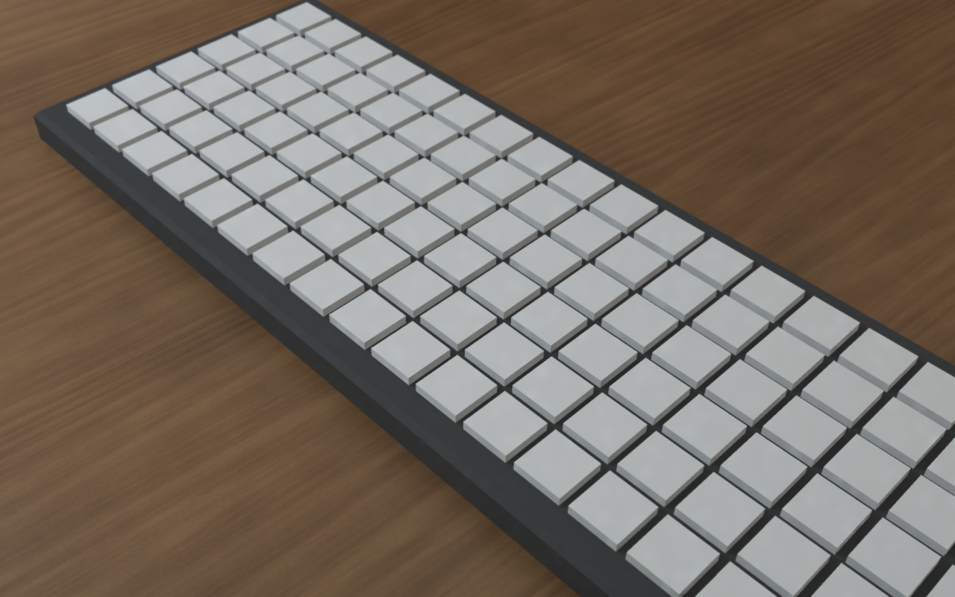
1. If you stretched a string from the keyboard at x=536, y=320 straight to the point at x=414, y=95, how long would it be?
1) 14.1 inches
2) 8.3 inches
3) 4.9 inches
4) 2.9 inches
3
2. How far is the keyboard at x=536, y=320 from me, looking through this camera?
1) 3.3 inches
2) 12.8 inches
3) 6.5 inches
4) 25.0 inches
2
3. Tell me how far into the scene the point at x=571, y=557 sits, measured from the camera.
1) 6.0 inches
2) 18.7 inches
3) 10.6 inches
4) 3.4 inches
3
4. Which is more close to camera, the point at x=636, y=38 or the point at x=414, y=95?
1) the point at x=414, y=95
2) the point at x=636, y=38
1
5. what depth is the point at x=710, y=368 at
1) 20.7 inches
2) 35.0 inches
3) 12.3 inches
3
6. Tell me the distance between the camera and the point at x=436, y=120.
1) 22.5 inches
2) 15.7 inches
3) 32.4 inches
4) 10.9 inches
2
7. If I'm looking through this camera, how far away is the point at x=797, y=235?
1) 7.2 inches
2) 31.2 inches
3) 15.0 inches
3
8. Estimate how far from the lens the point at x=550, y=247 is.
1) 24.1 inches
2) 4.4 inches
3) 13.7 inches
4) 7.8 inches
3
